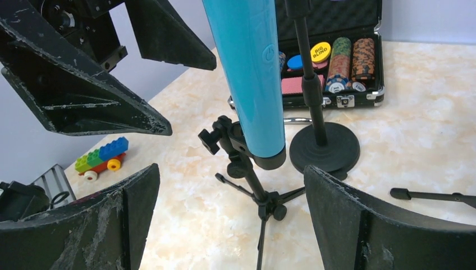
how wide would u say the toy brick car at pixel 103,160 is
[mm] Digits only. 52
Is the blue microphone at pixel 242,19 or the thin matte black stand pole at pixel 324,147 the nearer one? blue microphone
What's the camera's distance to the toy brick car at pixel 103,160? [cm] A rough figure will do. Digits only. 55
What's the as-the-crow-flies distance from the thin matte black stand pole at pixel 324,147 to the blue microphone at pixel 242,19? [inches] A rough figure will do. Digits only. 12
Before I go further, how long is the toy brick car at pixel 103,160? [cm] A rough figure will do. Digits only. 12
